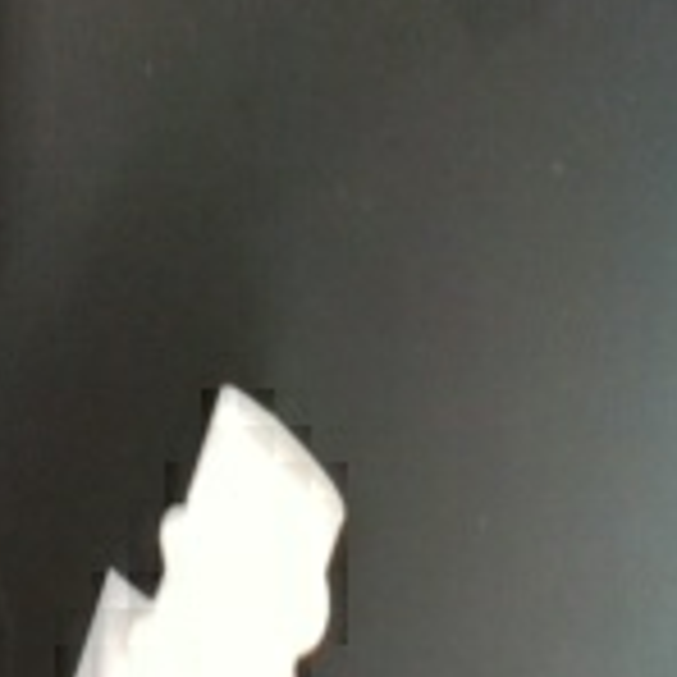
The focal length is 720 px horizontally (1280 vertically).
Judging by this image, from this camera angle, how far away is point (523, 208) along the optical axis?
0.125m

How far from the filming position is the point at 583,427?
0.436 feet

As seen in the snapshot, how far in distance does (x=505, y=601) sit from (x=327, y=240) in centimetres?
5.1

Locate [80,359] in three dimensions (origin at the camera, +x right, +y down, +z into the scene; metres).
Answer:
(-0.040, 0.002, 0.109)

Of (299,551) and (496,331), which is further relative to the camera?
(496,331)

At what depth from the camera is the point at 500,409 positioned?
5.05 inches

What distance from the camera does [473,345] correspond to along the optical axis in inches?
4.94

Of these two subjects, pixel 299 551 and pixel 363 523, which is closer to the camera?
pixel 299 551

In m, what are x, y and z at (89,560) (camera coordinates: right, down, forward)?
(-0.040, 0.020, 0.113)

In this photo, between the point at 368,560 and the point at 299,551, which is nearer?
the point at 299,551

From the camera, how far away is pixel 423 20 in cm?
11.7

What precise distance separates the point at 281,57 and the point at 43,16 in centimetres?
3.5

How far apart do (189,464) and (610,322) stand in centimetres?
7.5

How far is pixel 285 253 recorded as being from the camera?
0.115 metres

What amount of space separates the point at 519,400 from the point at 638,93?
0.035m

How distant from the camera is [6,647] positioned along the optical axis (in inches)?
4.38

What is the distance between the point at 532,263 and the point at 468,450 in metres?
0.021

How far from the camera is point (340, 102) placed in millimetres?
115

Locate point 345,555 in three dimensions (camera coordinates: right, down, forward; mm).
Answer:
(1, 21, 124)

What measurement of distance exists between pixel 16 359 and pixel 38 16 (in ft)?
0.094

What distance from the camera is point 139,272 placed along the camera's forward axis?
11.0 cm
